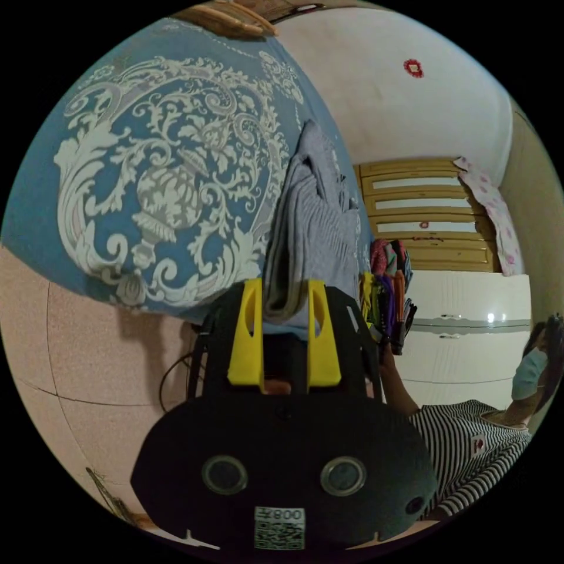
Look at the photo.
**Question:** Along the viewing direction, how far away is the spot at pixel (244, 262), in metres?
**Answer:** Depth: 0.231 m.

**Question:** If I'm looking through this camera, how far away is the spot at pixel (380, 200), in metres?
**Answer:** That's 2.122 m.

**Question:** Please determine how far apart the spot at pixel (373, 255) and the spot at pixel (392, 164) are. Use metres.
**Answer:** approx 2.196 m

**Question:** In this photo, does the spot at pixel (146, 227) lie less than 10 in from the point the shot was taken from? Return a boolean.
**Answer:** True

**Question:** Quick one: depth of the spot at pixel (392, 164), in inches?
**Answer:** 80.4 in.

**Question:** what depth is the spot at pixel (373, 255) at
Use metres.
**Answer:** Looks like 1.435 m.

